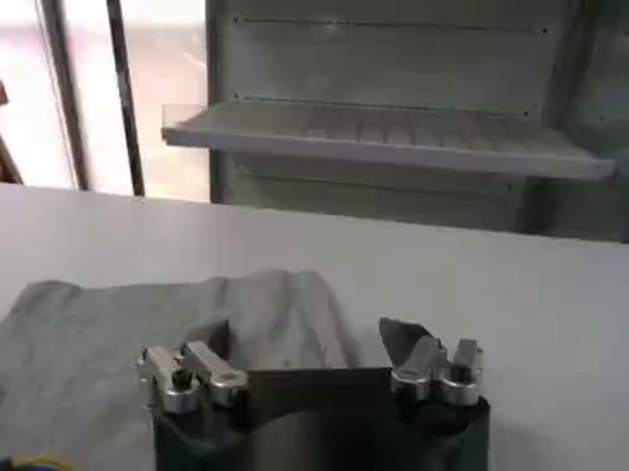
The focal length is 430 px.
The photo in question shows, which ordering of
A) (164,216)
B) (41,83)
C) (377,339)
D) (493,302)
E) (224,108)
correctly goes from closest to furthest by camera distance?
(377,339), (493,302), (164,216), (224,108), (41,83)

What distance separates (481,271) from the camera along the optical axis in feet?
0.972

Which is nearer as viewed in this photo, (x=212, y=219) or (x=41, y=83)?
(x=212, y=219)

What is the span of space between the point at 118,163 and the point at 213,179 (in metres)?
0.590

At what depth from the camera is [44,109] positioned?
64.70 inches

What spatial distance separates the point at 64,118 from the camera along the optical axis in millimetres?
1606

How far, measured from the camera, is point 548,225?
1.149 metres

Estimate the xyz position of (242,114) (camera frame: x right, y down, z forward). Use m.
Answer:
(-0.181, -0.302, 1.061)

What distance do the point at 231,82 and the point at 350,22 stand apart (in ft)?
1.206

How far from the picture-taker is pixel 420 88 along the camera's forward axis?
3.786ft

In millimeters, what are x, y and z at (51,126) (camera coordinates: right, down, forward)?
(-1062, -442, 1666)

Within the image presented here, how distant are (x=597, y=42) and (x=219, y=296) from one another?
1.120 meters

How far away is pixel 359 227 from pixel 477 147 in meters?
0.617

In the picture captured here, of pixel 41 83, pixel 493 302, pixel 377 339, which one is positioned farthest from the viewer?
pixel 41 83

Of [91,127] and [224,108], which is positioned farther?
[91,127]

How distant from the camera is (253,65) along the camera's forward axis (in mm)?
1190

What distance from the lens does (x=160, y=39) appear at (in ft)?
4.616

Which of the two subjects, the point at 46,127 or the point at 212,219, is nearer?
the point at 212,219

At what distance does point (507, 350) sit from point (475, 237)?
0.141 meters

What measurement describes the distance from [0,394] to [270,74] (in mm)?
1141

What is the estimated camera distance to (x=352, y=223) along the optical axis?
14.14 inches

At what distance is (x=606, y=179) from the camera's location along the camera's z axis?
848 millimetres

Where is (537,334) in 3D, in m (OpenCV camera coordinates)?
(0.123, 0.055, 0.237)
